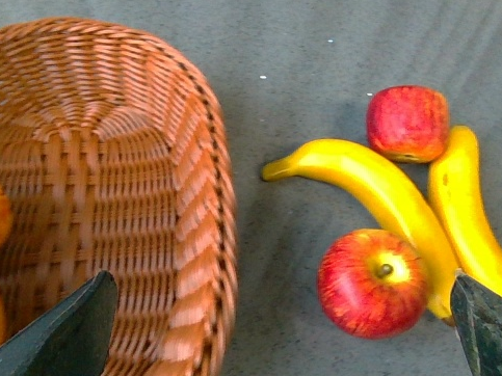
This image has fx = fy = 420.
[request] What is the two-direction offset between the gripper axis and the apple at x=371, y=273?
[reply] 0.071 metres to the right and 0.098 metres down
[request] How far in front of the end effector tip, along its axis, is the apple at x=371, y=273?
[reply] About 0.121 metres
